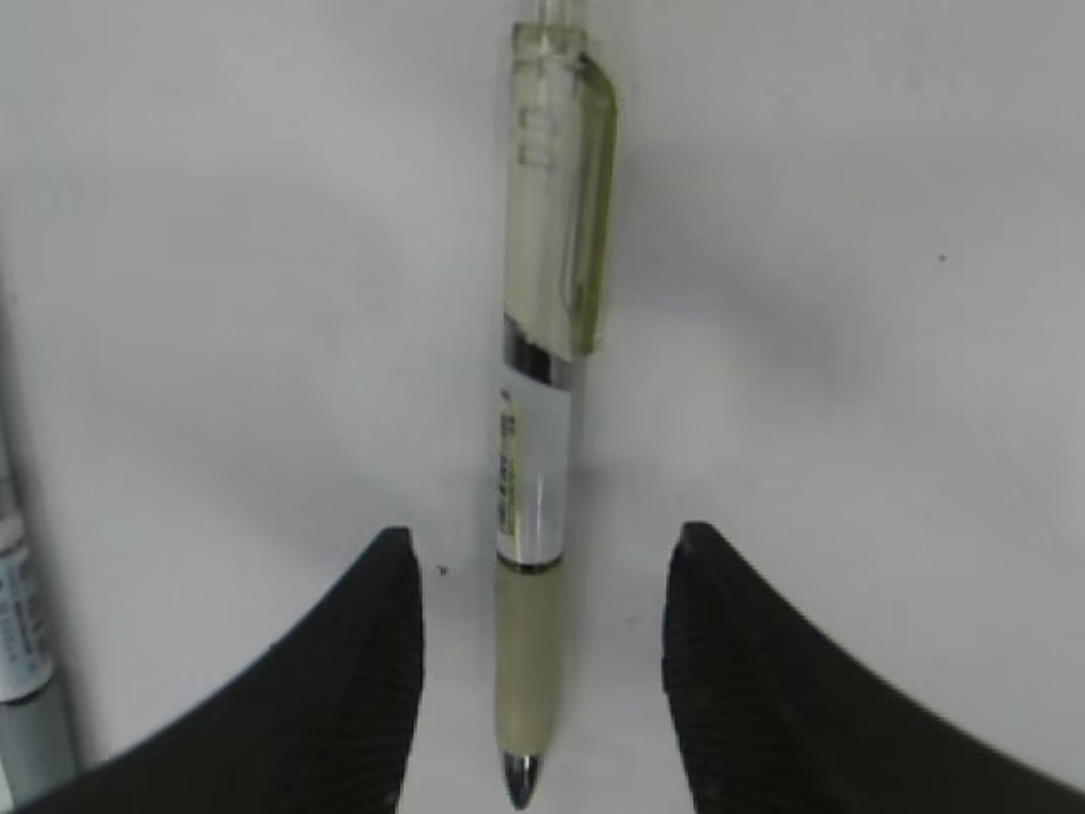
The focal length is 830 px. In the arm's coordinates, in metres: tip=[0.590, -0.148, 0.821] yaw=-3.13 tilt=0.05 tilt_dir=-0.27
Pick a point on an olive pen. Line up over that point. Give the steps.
Olive pen: at (543, 441)
Going straight down, the gripper lands at: (540, 492)
Error right in the picture ≈ 0.001 m
Error up in the picture ≈ 0.009 m
Picture right, in the arm's axes = (cos(yaw), sin(yaw)) = (cos(-3.13), sin(-3.13)) = (-1.000, -0.012)
Picture up, in the arm's axes = (-sin(yaw), cos(yaw)) = (0.012, -1.000)
Move = error right × picture right + error up × picture up = 0.001 × (-1.000, -0.012) + 0.009 × (0.012, -1.000) = (-0.001, -0.009) m
New position = tip + move = (0.590, -0.148) + (-0.001, -0.009) = (0.589, -0.157) m
Distance to move = √((-0.001)² + (-0.009)²) = 0.009 m
Already lined up (within 0.02 m)? 0.009 < 0.02, so yes
